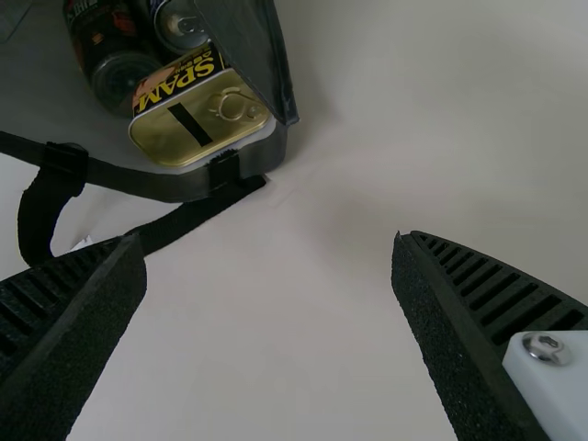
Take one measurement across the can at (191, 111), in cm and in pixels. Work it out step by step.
True span ≈ 6.9 cm
Edges: (166, 67), (215, 151)
Span in the image = √((215 − 166)² + (151 − 67)²) = 97 px
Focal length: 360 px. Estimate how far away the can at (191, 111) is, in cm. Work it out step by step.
Distance from the camera = focal length × true span / span in the image = 360 × 6.9 / 97 = 25.6 cm
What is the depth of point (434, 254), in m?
0.101
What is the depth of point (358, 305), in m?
0.205
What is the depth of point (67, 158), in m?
0.235
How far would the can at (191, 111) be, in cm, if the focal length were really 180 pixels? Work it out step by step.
Distance from the camera = focal length × true span / span in the image = 180 × 6.9 / 97 = 12.8 cm
